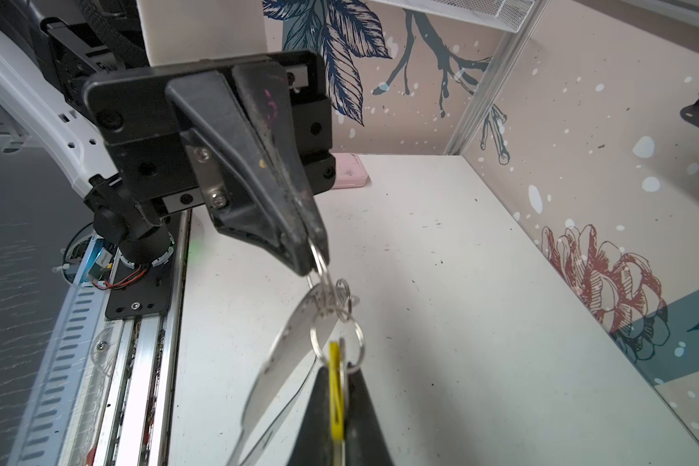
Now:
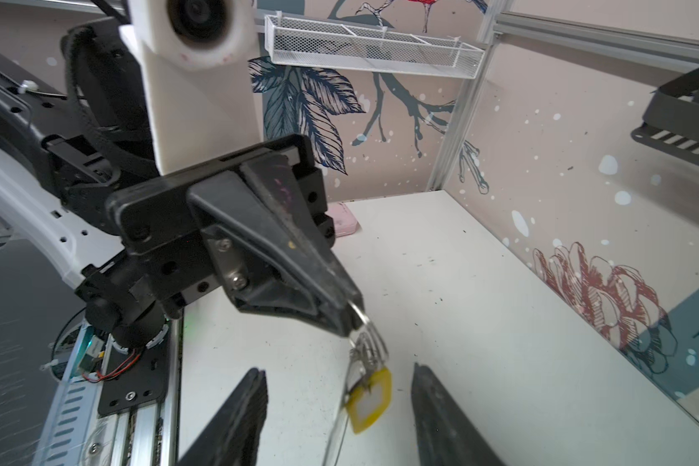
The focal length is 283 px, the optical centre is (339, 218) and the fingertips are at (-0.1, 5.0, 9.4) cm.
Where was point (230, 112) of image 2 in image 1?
[230, 10]
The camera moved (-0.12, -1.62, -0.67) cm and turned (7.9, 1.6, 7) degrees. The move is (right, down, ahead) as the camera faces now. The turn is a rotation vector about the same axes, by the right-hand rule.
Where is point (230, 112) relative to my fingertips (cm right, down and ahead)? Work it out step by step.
In image 1: (230, 10)
Lens distortion: small, but non-square pixels can throw off triangulation
Estimated depth ≈ 12.9 cm
Right of the camera ≈ -5.0 cm
Down from the camera ≈ -4.5 cm
From the fingertips = (right, down, depth) − fingertips = (-5.0, -4.5, 12.9) − (-0.1, 5.0, 9.4) = (-4.9, -9.5, 3.5) cm
Between the fingers? no
